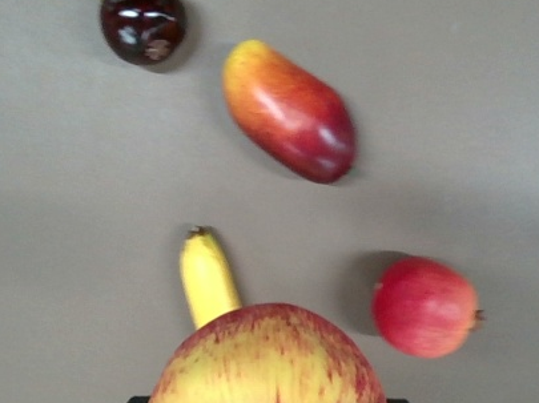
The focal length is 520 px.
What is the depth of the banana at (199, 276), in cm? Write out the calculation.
Actual span ≈ 3.9 cm
Opposite edges: (182, 282), (229, 267)
Apparent span = sqrt((229 - 182)^2 + (282 - 267)^2) = 49 px
Depth = focal length * actual span / apparent span = 520 * 3.9 / 49 = 41.4 cm
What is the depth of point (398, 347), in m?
0.395
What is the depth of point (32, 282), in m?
0.432
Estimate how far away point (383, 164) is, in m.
0.423
